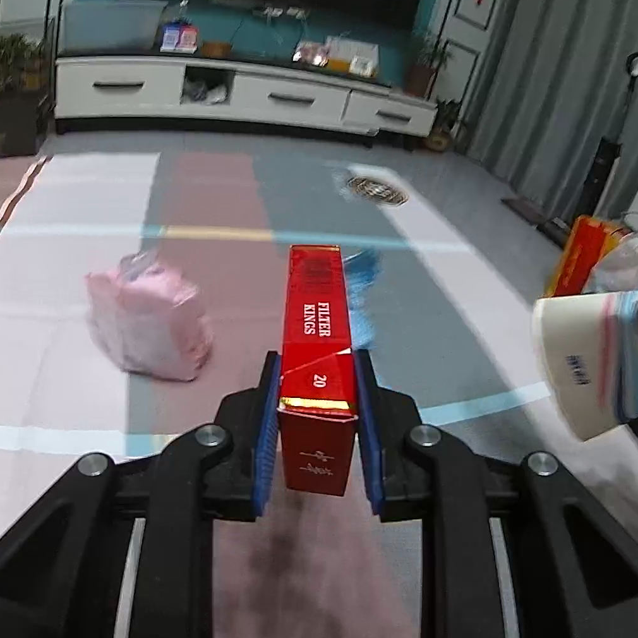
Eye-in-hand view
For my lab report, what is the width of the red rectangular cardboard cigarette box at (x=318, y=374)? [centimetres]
2.2 centimetres

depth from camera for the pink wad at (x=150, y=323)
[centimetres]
19.6 centimetres

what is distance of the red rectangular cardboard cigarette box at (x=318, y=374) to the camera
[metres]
0.116 metres

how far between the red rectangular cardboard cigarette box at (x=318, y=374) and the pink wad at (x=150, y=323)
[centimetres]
12.2 centimetres

